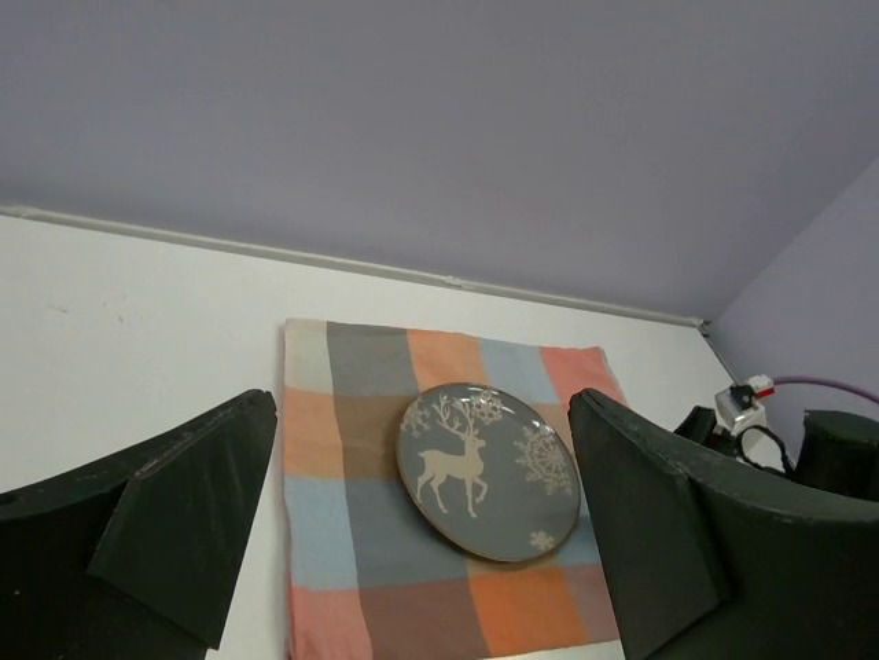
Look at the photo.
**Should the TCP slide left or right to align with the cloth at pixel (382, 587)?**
left

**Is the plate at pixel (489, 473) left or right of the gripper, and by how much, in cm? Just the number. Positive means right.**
+5.6

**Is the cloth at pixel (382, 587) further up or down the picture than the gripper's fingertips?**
down

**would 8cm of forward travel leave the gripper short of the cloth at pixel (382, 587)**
no

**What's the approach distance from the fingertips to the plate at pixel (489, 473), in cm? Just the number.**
16.8

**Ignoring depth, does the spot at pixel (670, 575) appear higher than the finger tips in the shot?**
no

